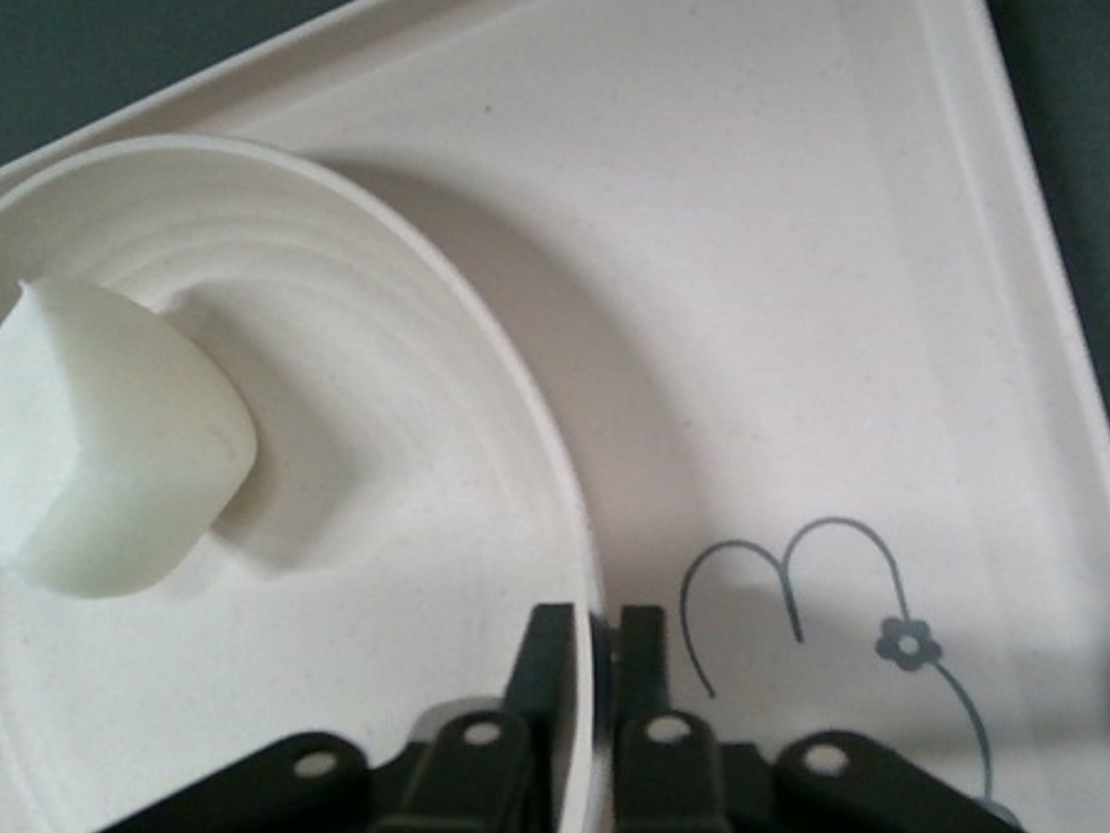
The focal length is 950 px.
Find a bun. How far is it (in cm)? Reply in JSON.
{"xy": [104, 445], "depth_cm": 16.6}
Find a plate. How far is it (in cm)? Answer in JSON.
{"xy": [386, 485], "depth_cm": 19.4}
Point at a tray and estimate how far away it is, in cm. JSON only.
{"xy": [831, 237], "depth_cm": 16.9}
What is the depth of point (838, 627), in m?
0.167
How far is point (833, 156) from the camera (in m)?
0.170
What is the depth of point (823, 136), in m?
0.170
